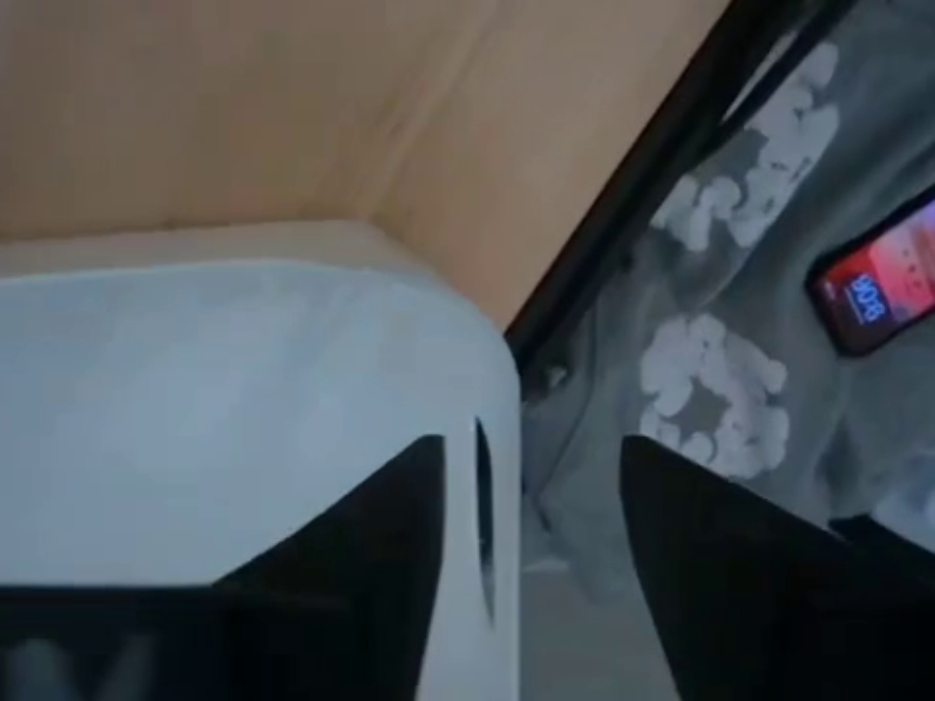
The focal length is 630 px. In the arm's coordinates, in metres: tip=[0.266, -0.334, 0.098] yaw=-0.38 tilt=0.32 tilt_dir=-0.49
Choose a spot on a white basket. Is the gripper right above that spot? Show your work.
White basket: at (149, 429)
Where the gripper would land: (411, 297)
Offset right in the picture ≈ -0.083 m
Offset up in the picture ≈ -0.032 m
Picture right, in the arm's axes = (cos(yaw), sin(yaw)) = (cos(-0.38), sin(-0.38)) = (0.929, -0.371)
Picture up, in the arm's axes = (-sin(yaw), cos(yaw)) = (0.371, 0.929)
Move = offset right * picture right + offset up * picture up = -0.083 * (0.929, -0.371) + (-0.032) * (0.371, 0.929) = (-0.089, 0.001) m
Target = tip + move = (0.266, -0.334) + (-0.089, 0.001) = (0.177, -0.333) m
Distance to move = sqrt((-0.089)^2 + 0.001^2) = 0.089 m
Lined up (within 0.02 m)? 0.089 >= 0.02, so no
